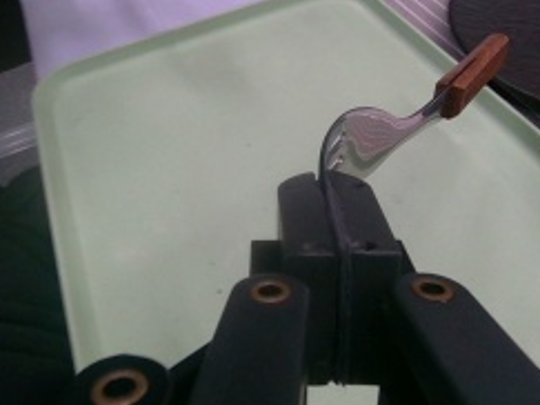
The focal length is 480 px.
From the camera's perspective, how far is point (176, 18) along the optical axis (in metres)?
0.401

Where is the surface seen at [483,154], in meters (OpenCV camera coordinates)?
(0.123, -0.028, 0.274)

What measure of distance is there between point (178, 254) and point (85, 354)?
0.212 feet

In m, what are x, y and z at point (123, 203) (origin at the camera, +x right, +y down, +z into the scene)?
(-0.085, 0.000, 0.281)

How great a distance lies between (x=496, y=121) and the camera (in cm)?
28.5

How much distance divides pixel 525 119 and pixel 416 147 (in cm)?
6.2

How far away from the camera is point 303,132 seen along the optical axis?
30.1 cm

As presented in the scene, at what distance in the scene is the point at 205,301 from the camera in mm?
238

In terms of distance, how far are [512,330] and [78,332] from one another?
197mm

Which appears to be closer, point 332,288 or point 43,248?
point 332,288

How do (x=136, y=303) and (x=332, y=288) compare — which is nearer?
(x=332, y=288)

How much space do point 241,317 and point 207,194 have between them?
0.704 ft

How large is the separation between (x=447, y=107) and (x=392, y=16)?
0.201 metres

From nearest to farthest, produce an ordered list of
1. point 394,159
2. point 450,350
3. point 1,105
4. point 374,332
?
point 450,350, point 374,332, point 394,159, point 1,105

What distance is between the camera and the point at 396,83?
31.9 centimetres

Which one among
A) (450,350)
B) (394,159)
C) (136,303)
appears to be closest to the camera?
(450,350)

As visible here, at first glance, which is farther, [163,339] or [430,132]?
[430,132]

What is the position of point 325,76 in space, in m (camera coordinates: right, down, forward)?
(0.039, -0.087, 0.332)

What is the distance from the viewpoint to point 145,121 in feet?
1.058

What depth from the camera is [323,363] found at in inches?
3.23

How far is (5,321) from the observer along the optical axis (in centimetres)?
22.5

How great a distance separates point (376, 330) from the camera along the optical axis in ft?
0.267

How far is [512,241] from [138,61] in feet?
0.926
